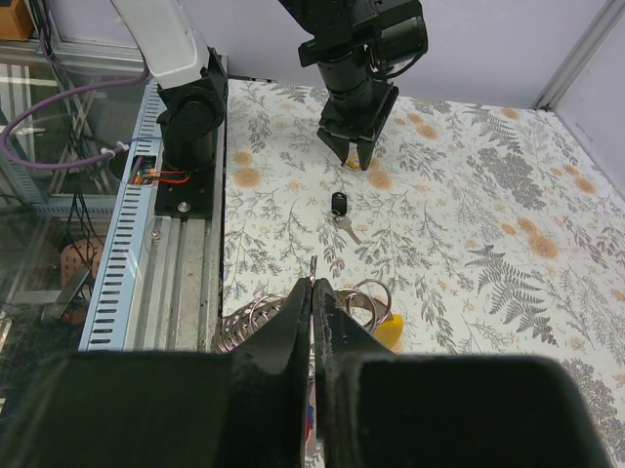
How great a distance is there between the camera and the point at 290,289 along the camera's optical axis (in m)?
0.447

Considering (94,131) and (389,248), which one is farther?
(94,131)

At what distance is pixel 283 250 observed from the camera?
1.570 feet

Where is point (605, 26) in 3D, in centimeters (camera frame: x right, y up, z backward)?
(56.5, 41.3, -73.8)

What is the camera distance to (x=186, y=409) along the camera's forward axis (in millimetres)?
31

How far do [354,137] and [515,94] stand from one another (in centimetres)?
58.7

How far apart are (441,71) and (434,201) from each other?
1.234ft

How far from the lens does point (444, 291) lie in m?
0.486

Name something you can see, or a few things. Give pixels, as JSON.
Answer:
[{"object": "thin metal key blade", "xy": [312, 266]}]

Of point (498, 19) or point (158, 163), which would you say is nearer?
point (158, 163)

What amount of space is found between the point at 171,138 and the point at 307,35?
1.293 feet

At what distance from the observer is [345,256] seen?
19.27 inches

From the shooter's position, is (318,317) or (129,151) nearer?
(318,317)

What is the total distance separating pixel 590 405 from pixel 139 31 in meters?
0.623

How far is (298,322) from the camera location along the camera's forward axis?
9.8 cm

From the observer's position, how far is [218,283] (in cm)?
43.6

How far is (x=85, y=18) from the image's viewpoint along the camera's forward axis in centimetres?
64.5

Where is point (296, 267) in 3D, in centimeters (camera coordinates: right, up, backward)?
(-2.4, -3.6, -46.6)
